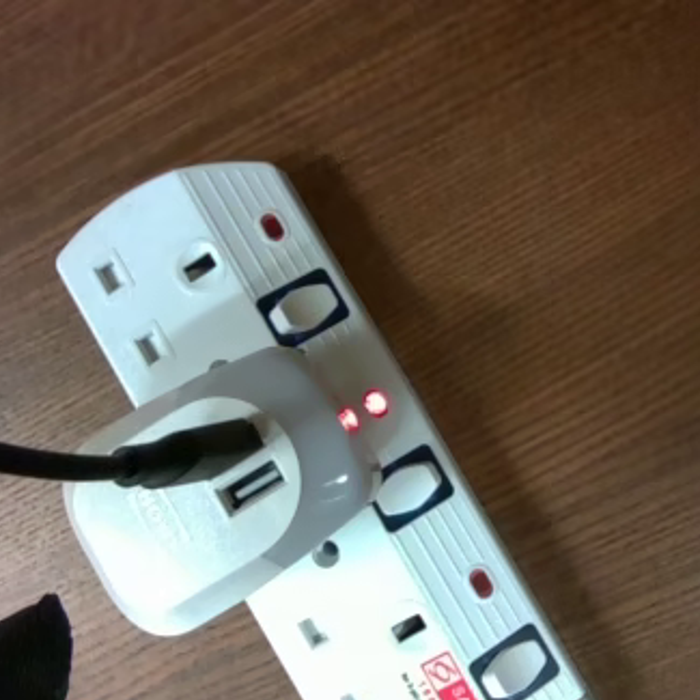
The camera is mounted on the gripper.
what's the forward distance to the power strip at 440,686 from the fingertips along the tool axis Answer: Roughly 2.3 inches
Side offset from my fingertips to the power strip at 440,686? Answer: Right 0.3 inches
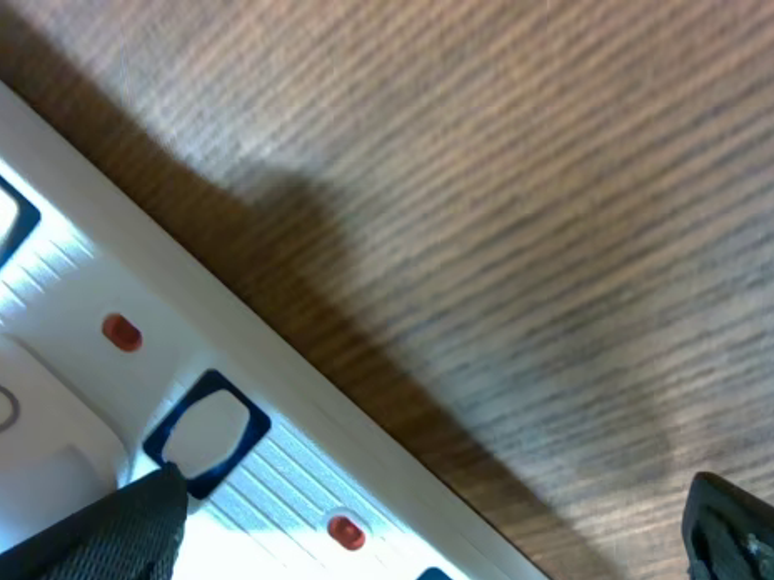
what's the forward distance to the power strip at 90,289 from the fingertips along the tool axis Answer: Roughly 0.6 inches
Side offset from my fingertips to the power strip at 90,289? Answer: Left 2.4 inches
